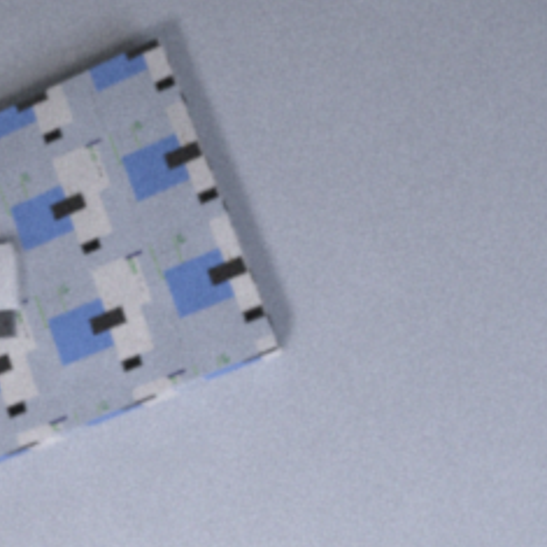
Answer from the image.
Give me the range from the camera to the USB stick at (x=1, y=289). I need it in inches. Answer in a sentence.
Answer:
Relative to the camera, the USB stick at (x=1, y=289) sits at a depth of 15.9in.
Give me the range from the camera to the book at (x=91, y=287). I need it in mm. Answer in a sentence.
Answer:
The book at (x=91, y=287) lies at roughly 407mm from the camera.
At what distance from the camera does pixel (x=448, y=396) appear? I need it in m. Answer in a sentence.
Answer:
From the viewpoint of this photo, pixel (x=448, y=396) is 0.399m away.
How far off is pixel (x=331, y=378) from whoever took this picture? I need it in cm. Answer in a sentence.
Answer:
The range from the camera to pixel (x=331, y=378) is 40.7cm.
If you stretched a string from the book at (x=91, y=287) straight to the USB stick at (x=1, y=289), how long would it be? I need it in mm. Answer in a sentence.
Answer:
The Euclidean distance from the book at (x=91, y=287) to the USB stick at (x=1, y=289) measures 39mm.
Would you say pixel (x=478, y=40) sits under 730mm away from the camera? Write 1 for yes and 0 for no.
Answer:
1
